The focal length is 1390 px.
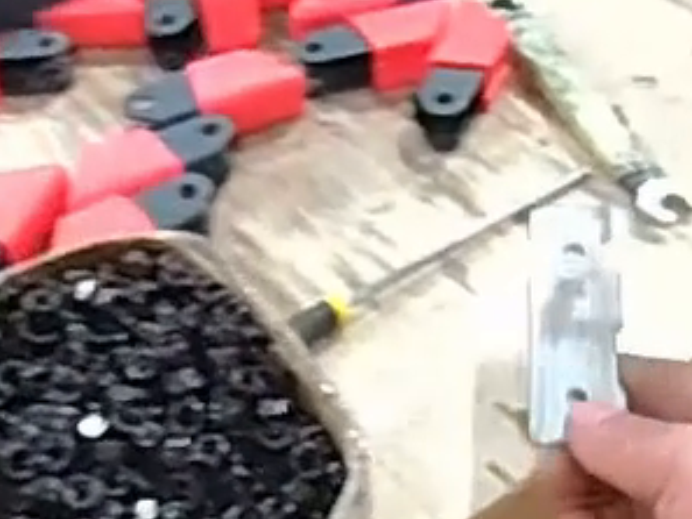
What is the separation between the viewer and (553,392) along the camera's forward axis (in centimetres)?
50.4

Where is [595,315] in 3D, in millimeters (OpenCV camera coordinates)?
(94, 21, 524)

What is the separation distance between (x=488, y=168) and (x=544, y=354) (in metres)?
0.168

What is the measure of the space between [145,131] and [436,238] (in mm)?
141

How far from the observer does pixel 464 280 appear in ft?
2.018

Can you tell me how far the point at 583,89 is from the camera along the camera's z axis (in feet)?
2.223

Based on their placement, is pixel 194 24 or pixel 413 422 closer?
pixel 413 422

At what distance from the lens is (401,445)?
0.560 metres

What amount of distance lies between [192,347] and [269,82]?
0.723 feet

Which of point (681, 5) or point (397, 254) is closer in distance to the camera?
point (397, 254)

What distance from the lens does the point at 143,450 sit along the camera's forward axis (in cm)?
45.9

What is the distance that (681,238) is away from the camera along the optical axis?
63.2cm

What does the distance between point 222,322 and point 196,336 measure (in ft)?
0.046

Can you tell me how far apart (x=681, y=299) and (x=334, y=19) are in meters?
0.226

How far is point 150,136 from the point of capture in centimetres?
63.7

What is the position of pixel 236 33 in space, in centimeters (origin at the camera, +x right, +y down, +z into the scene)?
(-5.7, -11.7, 72.5)

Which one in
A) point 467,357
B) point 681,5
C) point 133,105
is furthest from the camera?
point 681,5

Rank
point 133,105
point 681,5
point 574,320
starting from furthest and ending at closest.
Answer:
point 681,5 → point 133,105 → point 574,320

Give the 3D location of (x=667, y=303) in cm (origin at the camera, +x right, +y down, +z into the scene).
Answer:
(14.0, 1.9, 60.6)

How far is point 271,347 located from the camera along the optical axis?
49.1 centimetres

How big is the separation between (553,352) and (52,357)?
18.2 centimetres

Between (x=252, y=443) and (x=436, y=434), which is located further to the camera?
(x=436, y=434)

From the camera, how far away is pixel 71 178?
63.5 cm
